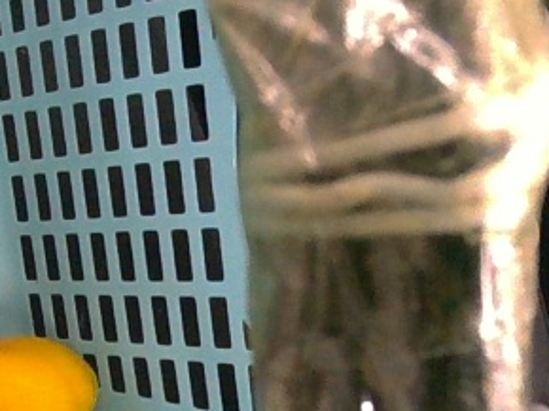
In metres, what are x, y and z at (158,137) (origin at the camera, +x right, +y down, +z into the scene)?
(-0.045, -0.026, 0.299)

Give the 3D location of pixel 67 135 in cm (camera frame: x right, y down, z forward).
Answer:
(-8.8, -2.9, 32.3)

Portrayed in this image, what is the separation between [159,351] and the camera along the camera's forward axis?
314 millimetres

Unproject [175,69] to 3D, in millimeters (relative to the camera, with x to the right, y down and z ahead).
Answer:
(-38, -51, 292)

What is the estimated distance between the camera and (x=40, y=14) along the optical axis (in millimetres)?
323

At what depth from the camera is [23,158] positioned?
33.9cm

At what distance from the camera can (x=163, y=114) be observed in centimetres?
29.7

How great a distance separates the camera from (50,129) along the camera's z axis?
1.075ft

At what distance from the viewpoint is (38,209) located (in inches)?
13.33

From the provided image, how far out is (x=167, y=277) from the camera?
0.31 m

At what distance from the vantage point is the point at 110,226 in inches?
12.45

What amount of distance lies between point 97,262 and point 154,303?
3.2cm

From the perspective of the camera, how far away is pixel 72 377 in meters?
0.31
